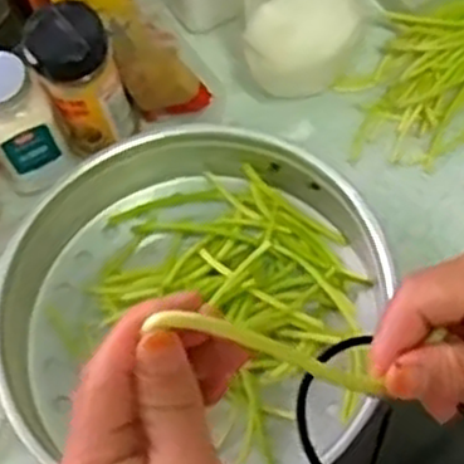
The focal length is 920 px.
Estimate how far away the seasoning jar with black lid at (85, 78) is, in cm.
65.2
